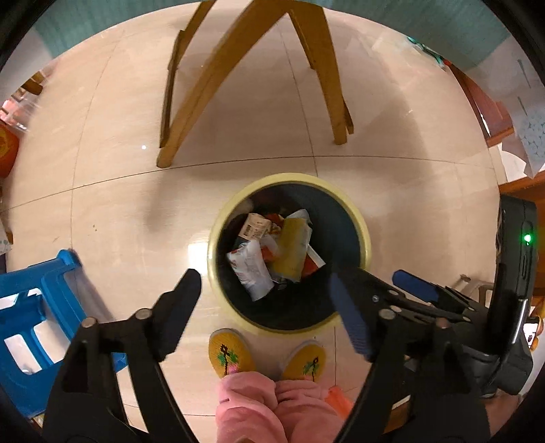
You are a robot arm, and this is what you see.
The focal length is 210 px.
the surface at column 358, row 122 distance to camera (m) ... 0.60
more remote of the surface at column 383, row 64 and the surface at column 169, row 363 ... surface at column 383, row 64
the surface at column 251, row 53 camera distance (m) ... 0.60
nearer item, the surface at column 405, row 86 vs the surface at column 313, row 373 ... surface at column 313, row 373
camera-to-surface at column 244, row 219 distance (m) ... 0.41
